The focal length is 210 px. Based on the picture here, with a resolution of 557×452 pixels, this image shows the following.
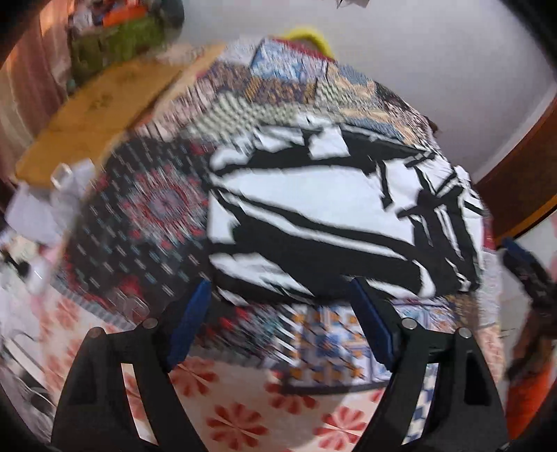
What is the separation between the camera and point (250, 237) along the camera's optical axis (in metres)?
0.187

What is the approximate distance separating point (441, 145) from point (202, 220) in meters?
2.122

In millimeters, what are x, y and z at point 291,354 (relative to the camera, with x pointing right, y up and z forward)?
(9, -94, 135)

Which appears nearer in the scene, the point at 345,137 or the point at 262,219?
the point at 262,219

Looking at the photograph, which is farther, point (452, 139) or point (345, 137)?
point (452, 139)

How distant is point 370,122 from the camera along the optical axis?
37.8 cm

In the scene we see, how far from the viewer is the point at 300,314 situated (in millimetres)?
154

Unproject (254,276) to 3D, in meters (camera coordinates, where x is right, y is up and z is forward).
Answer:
(-0.019, -0.041, 0.165)

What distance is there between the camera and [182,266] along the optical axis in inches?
7.04

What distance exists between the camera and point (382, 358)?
0.219 feet

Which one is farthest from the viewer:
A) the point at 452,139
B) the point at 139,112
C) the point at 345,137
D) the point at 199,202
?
the point at 452,139

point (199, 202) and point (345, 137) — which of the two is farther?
point (345, 137)

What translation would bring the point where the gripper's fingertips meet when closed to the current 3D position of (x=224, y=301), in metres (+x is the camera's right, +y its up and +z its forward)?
(-0.042, -0.025, 0.024)

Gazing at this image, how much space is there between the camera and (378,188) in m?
0.249

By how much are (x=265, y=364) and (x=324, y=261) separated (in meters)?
0.097

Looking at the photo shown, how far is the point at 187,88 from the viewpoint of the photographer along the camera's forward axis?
0.362m

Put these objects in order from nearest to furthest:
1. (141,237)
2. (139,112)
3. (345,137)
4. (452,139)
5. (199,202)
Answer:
1. (141,237)
2. (199,202)
3. (345,137)
4. (139,112)
5. (452,139)

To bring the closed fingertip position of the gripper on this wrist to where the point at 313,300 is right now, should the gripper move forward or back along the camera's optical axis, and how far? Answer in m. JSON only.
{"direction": "forward", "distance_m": 0.029}

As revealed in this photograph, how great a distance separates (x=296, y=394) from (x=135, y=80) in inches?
29.26

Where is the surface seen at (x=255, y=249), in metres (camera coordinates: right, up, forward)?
(-0.020, -0.021, 0.180)

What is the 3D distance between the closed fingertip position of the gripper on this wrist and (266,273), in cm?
3.9

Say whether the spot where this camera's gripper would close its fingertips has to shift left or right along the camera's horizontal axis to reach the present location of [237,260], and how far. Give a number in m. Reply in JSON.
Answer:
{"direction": "left", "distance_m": 0.034}

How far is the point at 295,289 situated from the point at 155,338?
11.6 cm

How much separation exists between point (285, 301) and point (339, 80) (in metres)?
0.652

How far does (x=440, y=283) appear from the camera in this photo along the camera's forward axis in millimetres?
192

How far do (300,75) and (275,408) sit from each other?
0.640 meters

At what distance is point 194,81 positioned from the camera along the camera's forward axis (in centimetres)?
39.0
